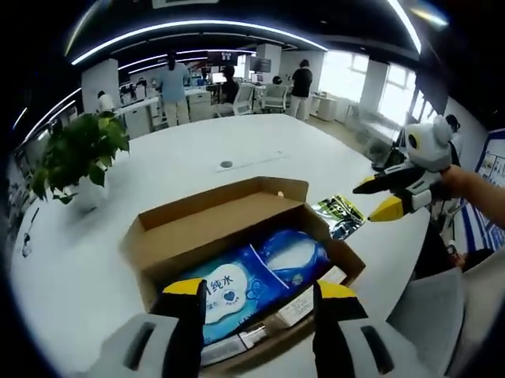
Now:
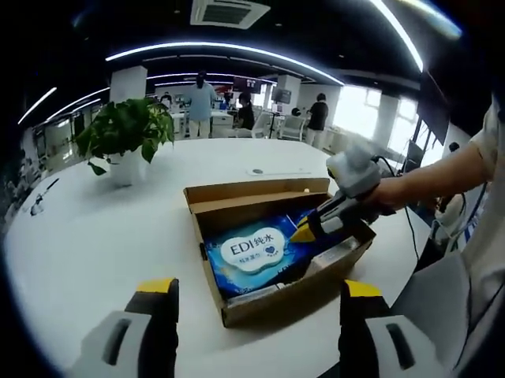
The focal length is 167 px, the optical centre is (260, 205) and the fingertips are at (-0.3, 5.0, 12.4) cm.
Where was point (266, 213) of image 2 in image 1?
[225, 247]
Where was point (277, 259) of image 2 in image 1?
[238, 307]
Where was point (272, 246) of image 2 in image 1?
[232, 292]
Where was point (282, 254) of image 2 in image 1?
[245, 300]
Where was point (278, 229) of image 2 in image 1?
[240, 265]
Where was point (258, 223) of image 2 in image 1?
[215, 260]
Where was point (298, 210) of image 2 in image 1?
[265, 236]
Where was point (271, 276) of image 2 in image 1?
[232, 327]
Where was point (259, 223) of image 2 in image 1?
[217, 260]
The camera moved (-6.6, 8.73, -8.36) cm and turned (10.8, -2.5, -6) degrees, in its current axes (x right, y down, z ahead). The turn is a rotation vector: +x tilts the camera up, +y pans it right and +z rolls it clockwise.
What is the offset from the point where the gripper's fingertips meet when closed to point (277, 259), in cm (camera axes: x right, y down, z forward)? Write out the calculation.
Match in image 1: (238, 307)
Lens distortion: too large to triangulate
Estimated depth ≈ 25.2 cm
Right of the camera ≈ 2.6 cm
Down from the camera ≈ 8.5 cm
From the fingertips = (right, down, depth) - fingertips = (2.6, 8.5, 25.2) - (-0.3, 5.0, 12.4) = (2.9, 3.5, 12.8) cm
Between the fingers? no
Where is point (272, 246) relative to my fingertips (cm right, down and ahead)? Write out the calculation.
Match in image 1: (232, 292)
Lens distortion: too large to triangulate
Estimated depth ≈ 27.0 cm
Right of the camera ≈ 2.0 cm
Down from the camera ≈ 6.9 cm
From the fingertips = (right, down, depth) - fingertips = (2.0, 6.9, 27.0) - (-0.3, 5.0, 12.4) = (2.3, 1.9, 14.6) cm
Between the fingers? no
